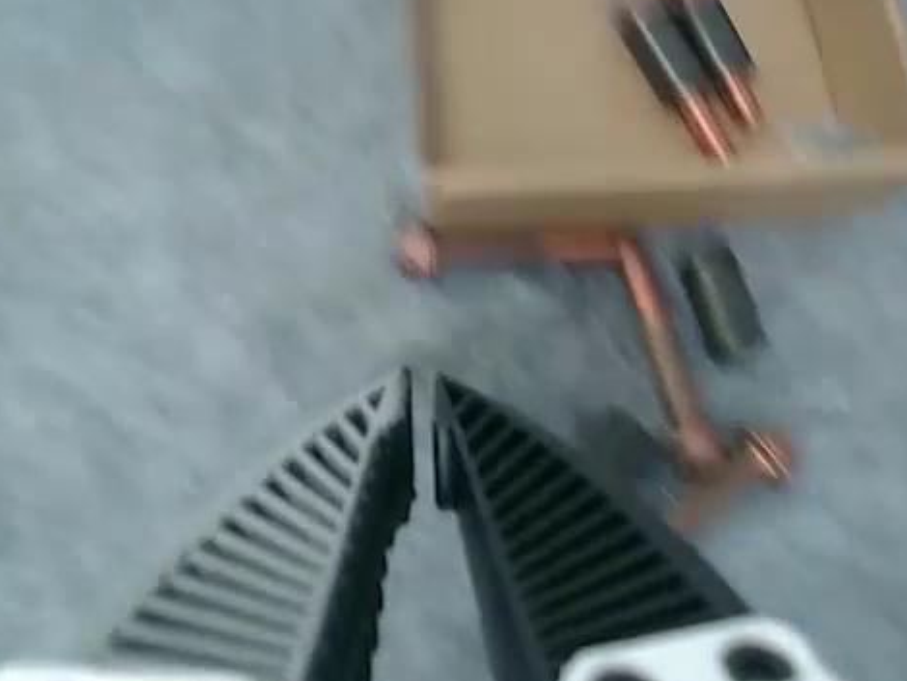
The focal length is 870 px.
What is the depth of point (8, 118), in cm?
28.7
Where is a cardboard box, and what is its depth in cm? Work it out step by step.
Pixel: (545, 128)
Opposite edges: (420, 22), (900, 15)
Apparent size = sqrt((900 - 420)**2 + (22 - 15)**2) = 480 px
True size ~ 16.1 cm
Distance = focal length * true size / apparent size = 870 * 16.1 / 480 = 29.2 cm
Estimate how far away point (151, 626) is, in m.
0.082
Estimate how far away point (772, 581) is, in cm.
24.3
